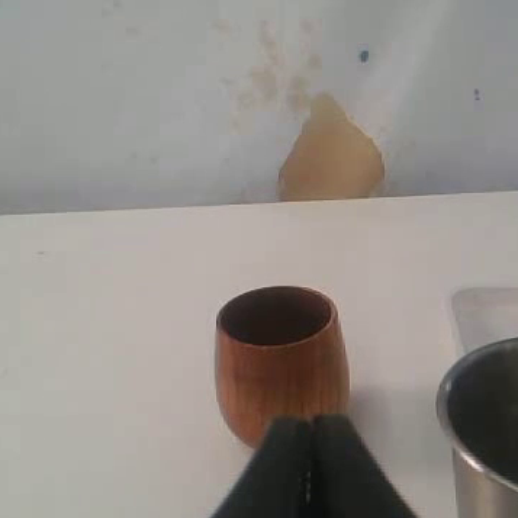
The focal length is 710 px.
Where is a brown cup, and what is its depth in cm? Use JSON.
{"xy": [280, 359], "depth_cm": 35.3}
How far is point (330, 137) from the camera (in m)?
0.71
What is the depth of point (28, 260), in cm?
63.1
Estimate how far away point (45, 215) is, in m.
0.72
